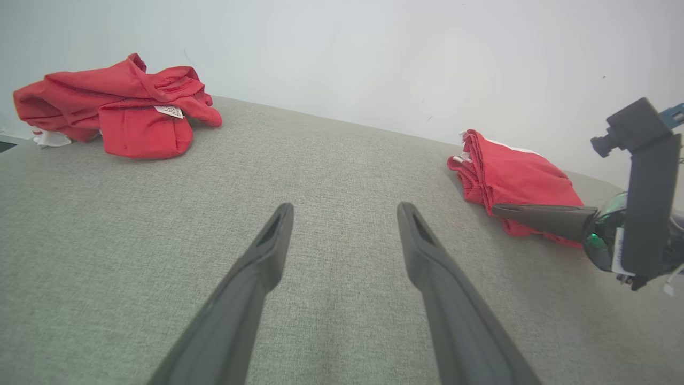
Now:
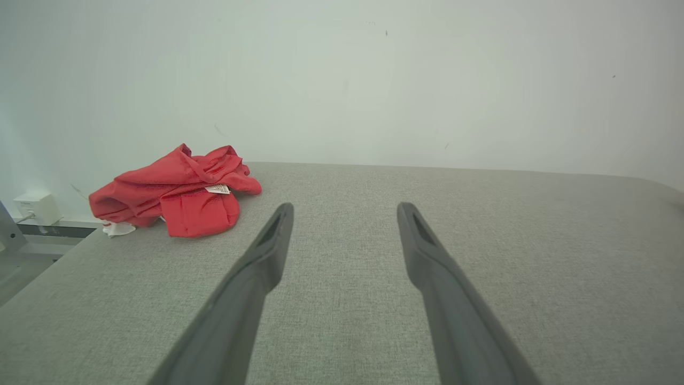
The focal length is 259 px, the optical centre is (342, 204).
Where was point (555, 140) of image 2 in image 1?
[534, 131]
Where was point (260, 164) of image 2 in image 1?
[226, 100]
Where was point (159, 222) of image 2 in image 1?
[98, 138]
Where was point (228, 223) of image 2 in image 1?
[177, 150]
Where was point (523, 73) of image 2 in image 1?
[519, 55]
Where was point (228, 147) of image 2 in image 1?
[190, 69]
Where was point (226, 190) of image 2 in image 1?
[180, 114]
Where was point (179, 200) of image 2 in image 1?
[122, 114]
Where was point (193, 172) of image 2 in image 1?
[141, 84]
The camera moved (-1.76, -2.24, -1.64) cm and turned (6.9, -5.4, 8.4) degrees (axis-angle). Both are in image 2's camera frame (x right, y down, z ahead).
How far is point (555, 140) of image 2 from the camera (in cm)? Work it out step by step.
Same point in image 1: (534, 131)
Lens distortion: too large to triangulate
Depth by eye: about 65.0 cm
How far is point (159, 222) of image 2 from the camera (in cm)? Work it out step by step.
Same point in image 1: (98, 138)
Lens distortion: too large to triangulate
Depth by eye: about 32.1 cm
